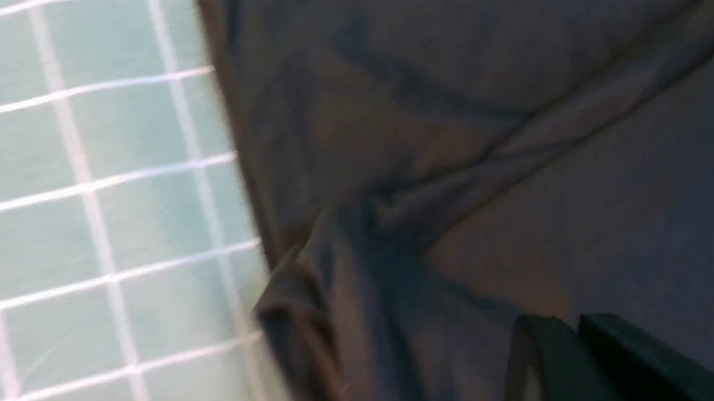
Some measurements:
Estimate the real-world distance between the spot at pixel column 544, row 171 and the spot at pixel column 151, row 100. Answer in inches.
They're about 6.5 inches apart.

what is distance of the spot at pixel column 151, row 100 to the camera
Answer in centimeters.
Close to 26.3 centimeters.

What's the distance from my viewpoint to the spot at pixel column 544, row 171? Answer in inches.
The camera is 10.8 inches from the spot at pixel column 544, row 171.

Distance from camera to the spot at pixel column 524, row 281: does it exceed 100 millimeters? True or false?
true

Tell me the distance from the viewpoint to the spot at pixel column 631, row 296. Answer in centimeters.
The camera is 27.9 centimeters from the spot at pixel column 631, row 296.

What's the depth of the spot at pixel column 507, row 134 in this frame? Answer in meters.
I'd say 0.286 meters.

